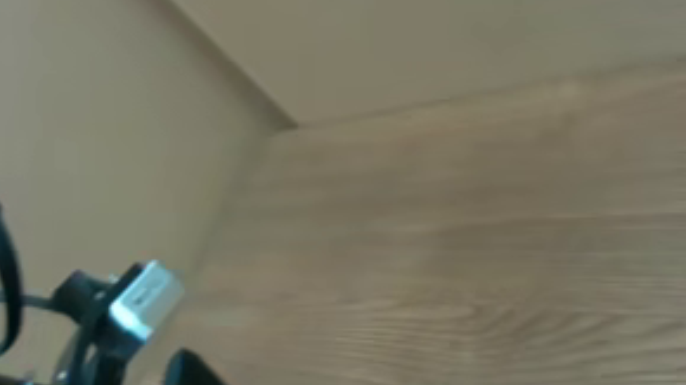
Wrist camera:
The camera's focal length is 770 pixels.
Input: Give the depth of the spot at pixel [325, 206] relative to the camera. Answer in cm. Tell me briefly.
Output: Looks like 90.9 cm.
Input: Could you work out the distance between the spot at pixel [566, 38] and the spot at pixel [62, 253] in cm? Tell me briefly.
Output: I get 61.5 cm.
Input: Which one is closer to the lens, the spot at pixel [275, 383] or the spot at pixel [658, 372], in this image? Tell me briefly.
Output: the spot at pixel [658, 372]
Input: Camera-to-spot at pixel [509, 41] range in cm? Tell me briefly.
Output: Close to 75.0 cm.
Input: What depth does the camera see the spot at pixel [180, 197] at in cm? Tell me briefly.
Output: Roughly 102.5 cm from the viewpoint.
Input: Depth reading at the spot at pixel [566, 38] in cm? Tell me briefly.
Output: Approximately 71.3 cm.
